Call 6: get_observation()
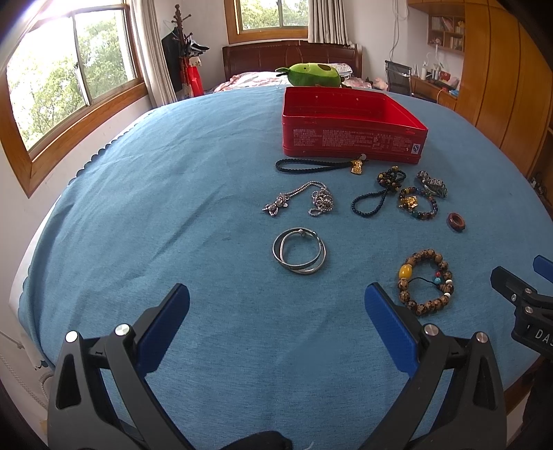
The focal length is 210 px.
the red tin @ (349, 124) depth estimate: 276 mm.
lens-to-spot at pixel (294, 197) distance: 264 mm.
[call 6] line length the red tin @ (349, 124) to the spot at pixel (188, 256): 280 mm.
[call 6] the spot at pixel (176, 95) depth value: 1806 mm.
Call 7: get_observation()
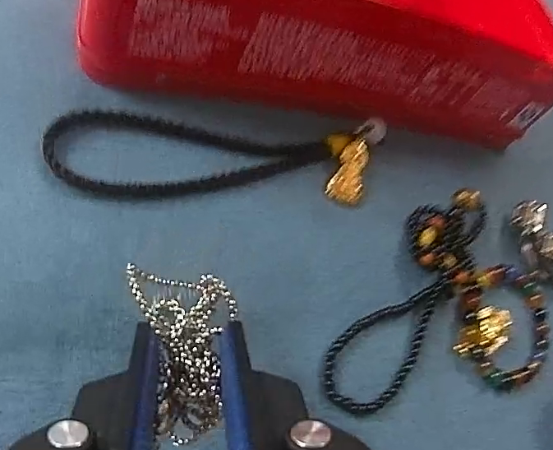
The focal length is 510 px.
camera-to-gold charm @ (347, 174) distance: 209 mm.
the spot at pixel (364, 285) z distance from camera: 196 mm.
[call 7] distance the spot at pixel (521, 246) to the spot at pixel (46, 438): 247 mm.
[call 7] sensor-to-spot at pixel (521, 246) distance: 248 mm.
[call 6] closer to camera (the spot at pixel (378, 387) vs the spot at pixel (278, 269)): The spot at pixel (378, 387).
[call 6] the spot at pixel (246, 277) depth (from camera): 197 mm.
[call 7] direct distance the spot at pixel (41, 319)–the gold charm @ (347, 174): 132 mm.
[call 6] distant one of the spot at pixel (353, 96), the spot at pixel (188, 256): The spot at pixel (353, 96).
